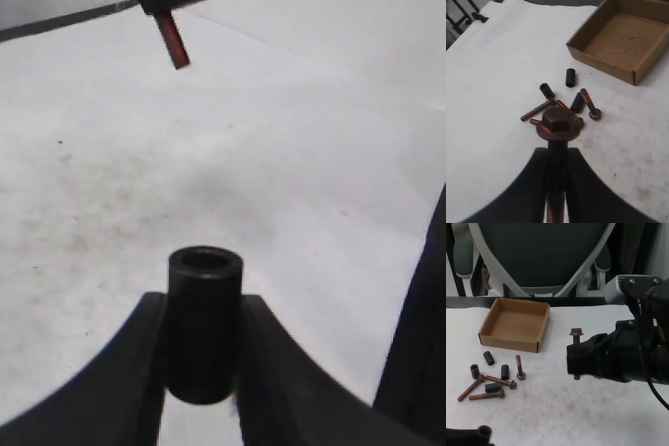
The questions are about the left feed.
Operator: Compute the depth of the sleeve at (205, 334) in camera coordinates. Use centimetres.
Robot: 10.7 centimetres from the camera.
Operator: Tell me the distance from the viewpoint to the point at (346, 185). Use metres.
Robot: Maybe 0.510 metres.
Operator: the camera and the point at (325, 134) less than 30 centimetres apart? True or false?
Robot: False.
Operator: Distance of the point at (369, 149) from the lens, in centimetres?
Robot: 57.5 centimetres from the camera.
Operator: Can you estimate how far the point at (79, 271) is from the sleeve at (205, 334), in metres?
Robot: About 0.265 metres.
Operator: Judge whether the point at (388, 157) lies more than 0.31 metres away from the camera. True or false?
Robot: True.
